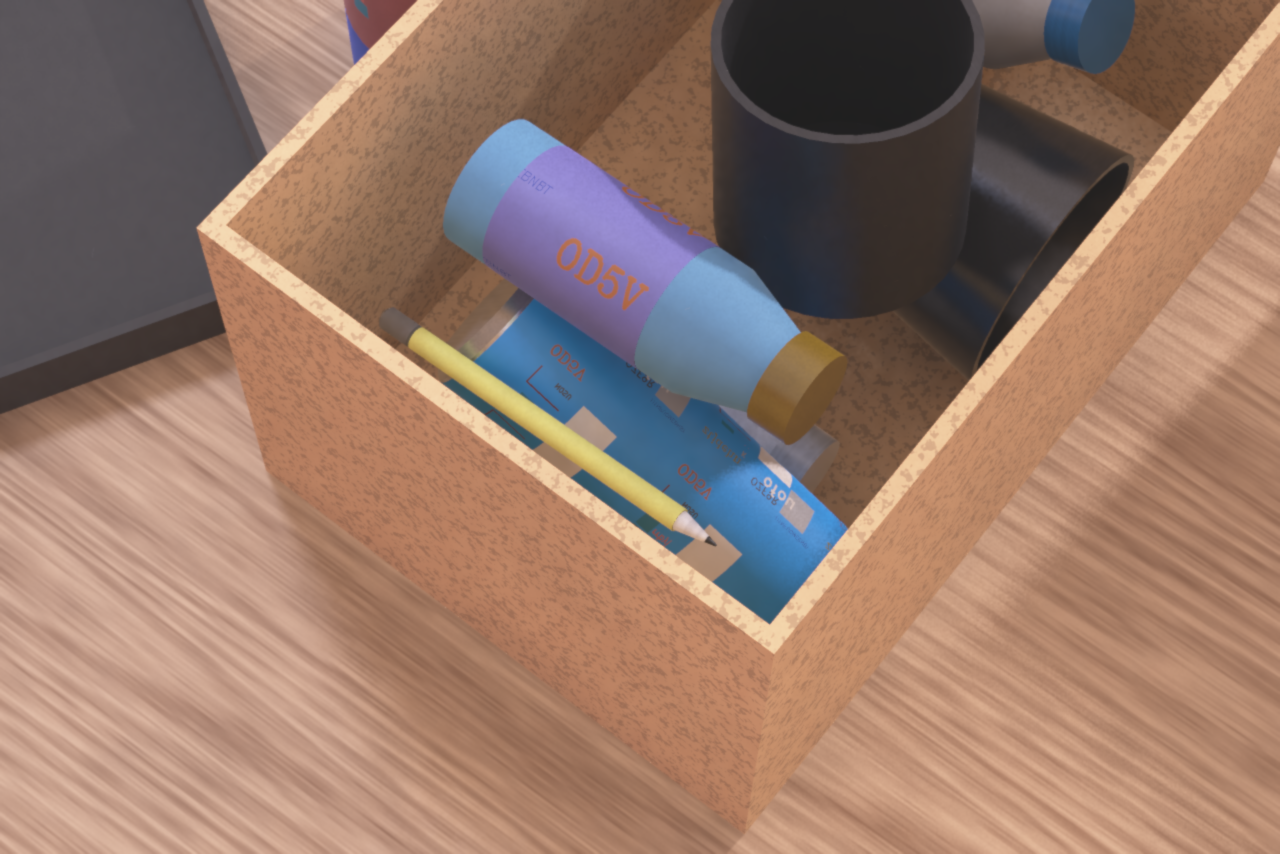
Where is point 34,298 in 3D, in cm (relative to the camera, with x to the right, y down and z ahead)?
(-20.6, -4.4, 93.9)

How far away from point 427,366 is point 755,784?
197 millimetres

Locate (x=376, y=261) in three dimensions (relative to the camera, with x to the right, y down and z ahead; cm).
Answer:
(-8.3, -5.2, 87.1)

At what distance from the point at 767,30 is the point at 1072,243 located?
161 millimetres

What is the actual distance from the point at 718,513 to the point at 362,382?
0.408 ft

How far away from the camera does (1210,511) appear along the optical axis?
915 mm

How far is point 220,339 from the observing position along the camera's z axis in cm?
93.7

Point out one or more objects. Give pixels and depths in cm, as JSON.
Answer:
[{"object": "pen", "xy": [541, 424], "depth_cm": 80.3}]

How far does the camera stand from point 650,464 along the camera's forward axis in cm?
82.6

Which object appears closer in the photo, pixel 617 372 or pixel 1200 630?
pixel 617 372

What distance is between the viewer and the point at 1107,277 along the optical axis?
0.799 meters

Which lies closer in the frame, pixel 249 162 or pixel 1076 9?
pixel 1076 9

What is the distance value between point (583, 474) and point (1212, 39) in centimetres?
26.4

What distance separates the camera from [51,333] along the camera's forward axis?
3.063 feet

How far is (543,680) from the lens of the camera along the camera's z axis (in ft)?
2.910

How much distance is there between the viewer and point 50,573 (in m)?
0.901

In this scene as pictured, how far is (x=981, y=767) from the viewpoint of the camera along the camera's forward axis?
0.878 meters
